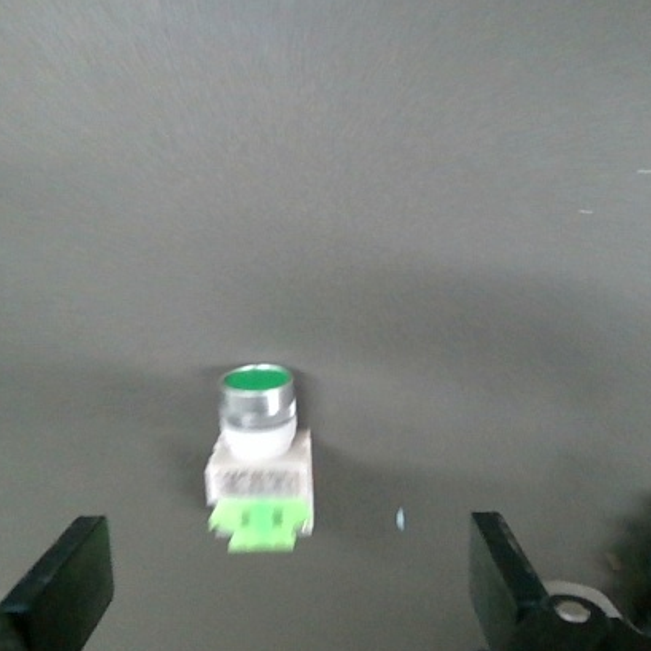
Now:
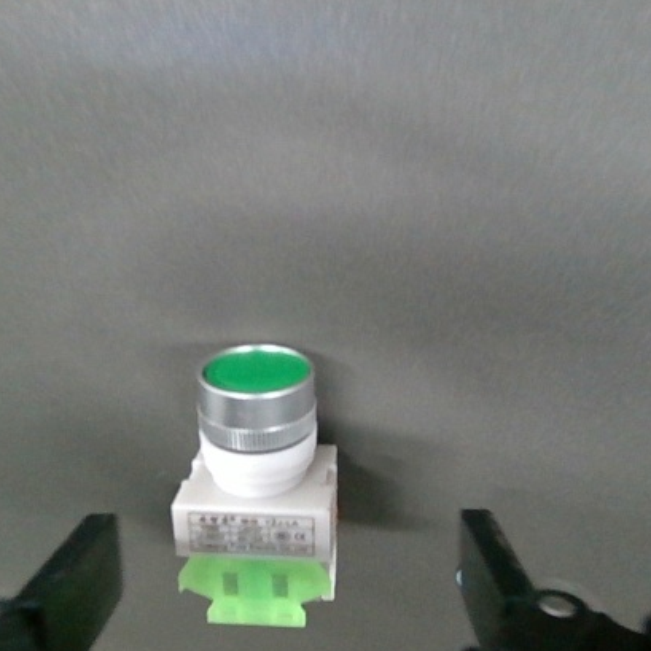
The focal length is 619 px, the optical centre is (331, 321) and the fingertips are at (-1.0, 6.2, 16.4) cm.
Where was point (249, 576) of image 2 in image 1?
[256, 513]
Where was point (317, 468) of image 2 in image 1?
[297, 444]
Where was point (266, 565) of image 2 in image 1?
[268, 505]
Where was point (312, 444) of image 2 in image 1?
[294, 427]
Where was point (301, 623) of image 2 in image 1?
[291, 546]
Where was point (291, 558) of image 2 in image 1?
[284, 499]
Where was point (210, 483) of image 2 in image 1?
[229, 454]
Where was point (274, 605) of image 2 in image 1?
[273, 533]
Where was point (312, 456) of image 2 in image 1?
[294, 434]
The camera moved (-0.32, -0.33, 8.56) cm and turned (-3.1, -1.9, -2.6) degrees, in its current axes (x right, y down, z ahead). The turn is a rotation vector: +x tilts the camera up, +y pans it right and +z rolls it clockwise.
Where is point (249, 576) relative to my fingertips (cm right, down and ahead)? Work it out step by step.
Match in image 1: (256, 513)
Lens distortion: small
Without the rotation = (256, 513) rotated by (3.1, 1.9, 2.6) degrees = (270, 473)
Parallax in y = 473 - 576 = -103 px
Pixels from centre = 473 - 321 = 152 px
Depth = (focal length * move down - pixels from centre * move ahead) / parallax = (619 * (-0.33) - 152 * 8.56) / (-103) = (-204.27 - 1301.12) / (-103) = -1505.39 / (-103) = 14.6 cm
Right of the camera = (x - centre x) * depth / focal length = (249 - 331) * 14.6 / 619 = -1.9 cm
Down from the camera = (y - centre y) * depth / focal length = (576 - 321) * 14.6 / 619 = 6.0 cm
Offset = (right, down, depth) - fingertips = (-1.9, 6.0, 14.6) - (-1.0, 6.2, 16.4) = (-0.9, -0.2, -1.8) cm
Between the fingers? yes
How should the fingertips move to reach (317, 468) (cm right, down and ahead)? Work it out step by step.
Match in image 1: (297, 444)
Lens distortion: small
Without the rotation = (297, 444) rotated by (3.1, 1.9, 2.6) degrees = (313, 408)
Parallax in y = 408 - 468 = -60 px
Pixels from centre = 408 - 321 = 87 px
Depth = (focal length * move down - pixels from centre * move ahead) / parallax = (619 * (-0.33) - 87 * 8.56) / (-60) = (-204.27 - 744.72) / (-60) = -948.99 / (-60) = 15.8 cm
Right of the camera = (x - centre x) * depth / focal length = (317 - 331) * 15.8 / 619 = -0.4 cm
Down from the camera = (y - centre y) * depth / focal length = (468 - 321) * 15.8 / 619 = 3.8 cm
Offset = (right, down, depth) - fingertips = (-0.4, 3.8, 15.8) - (-1.0, 6.2, 16.4) = (0.6, -2.4, -0.6) cm
Between the fingers? no
